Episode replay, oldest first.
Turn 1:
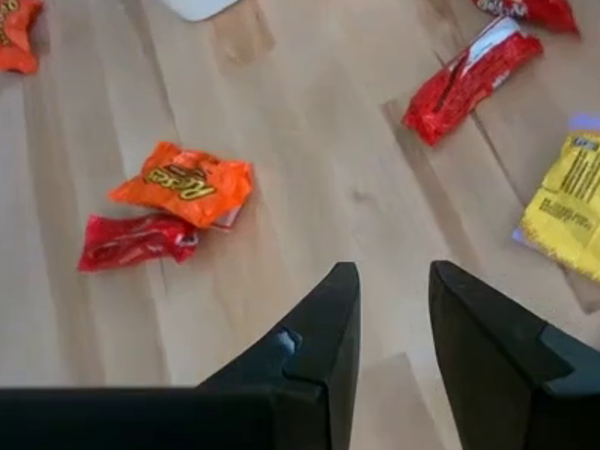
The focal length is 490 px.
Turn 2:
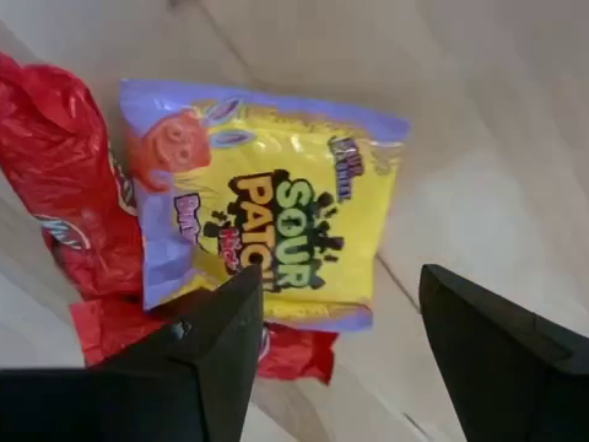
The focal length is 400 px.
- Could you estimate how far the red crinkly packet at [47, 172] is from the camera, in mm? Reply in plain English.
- Approximately 103 millimetres.
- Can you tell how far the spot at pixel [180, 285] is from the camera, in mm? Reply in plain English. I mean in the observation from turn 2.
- I'd estimate 126 millimetres.
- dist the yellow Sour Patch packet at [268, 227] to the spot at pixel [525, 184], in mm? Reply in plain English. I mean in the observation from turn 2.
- Close to 85 millimetres.
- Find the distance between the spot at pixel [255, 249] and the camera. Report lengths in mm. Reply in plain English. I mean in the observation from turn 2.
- I'd say 121 millimetres.
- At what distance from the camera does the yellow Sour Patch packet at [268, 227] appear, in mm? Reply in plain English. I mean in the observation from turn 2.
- The yellow Sour Patch packet at [268, 227] sits about 120 millimetres away.
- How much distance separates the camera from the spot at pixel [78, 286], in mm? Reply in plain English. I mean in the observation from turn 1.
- The camera is 344 millimetres from the spot at pixel [78, 286].
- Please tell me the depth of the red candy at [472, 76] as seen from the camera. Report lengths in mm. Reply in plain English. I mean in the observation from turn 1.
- Estimated at 252 millimetres.
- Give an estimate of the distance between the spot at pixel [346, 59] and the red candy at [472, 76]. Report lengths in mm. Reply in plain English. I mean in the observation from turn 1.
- Close to 86 millimetres.
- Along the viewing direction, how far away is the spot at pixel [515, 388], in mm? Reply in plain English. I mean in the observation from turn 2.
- It's roughly 66 millimetres from the lens.
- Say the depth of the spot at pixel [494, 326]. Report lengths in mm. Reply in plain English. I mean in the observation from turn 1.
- The camera is 73 millimetres from the spot at pixel [494, 326].
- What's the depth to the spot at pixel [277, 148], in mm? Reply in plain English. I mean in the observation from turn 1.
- 309 millimetres, roughly.
